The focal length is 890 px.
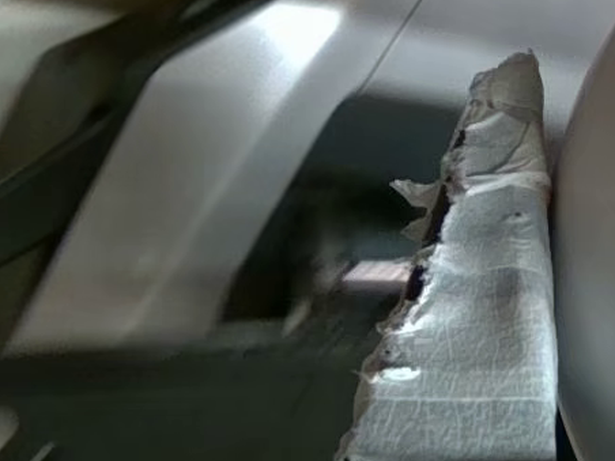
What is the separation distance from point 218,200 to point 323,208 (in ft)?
0.387

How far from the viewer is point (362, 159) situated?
486 millimetres

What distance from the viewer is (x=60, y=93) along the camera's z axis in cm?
51.6

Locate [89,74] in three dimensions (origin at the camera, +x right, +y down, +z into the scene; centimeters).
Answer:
(-10.7, -8.1, 47.5)

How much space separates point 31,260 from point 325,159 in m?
0.152

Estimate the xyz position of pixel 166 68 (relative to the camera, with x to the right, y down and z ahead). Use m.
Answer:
(-0.065, -0.079, 0.443)

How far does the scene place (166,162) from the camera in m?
0.459

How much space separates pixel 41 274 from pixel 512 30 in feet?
0.910

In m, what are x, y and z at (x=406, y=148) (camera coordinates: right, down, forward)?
(0.056, -0.046, 0.493)

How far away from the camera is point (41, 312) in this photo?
48.4 cm

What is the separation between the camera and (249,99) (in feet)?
1.481

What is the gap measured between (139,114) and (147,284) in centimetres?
9.0

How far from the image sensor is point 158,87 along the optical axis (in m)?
0.446

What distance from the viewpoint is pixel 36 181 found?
1.518ft

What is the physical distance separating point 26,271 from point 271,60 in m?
0.162

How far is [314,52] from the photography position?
0.448 meters

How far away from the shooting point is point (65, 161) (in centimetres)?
46.0
